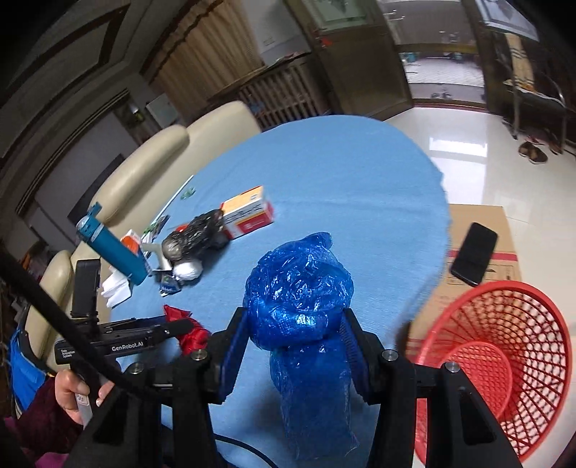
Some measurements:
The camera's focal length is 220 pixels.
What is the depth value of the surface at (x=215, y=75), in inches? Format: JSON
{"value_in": 95.4}

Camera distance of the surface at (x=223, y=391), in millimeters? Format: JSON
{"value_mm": 65}

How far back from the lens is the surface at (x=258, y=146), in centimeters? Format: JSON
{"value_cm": 65.5}

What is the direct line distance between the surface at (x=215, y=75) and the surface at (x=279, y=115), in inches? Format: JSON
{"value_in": 65.5}

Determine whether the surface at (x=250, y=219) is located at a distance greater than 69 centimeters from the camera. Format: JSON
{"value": false}

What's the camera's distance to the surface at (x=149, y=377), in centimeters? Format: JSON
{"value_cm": 6.3}

